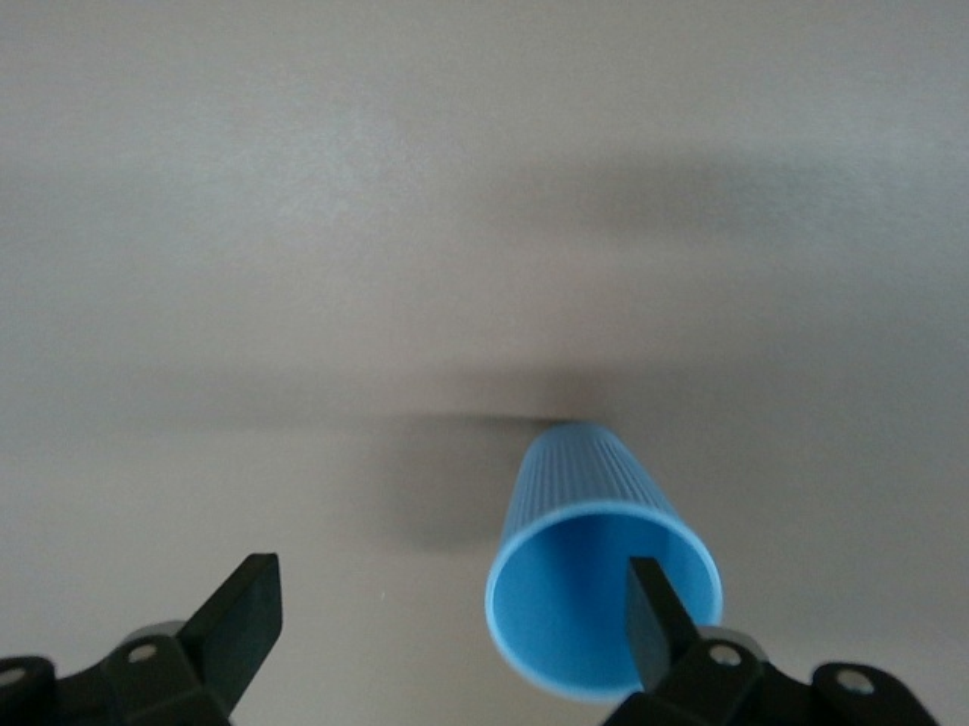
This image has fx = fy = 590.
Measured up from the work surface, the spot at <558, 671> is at 12.6 cm.
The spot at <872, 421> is 0.0 cm above the work surface.
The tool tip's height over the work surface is 13.8 cm.
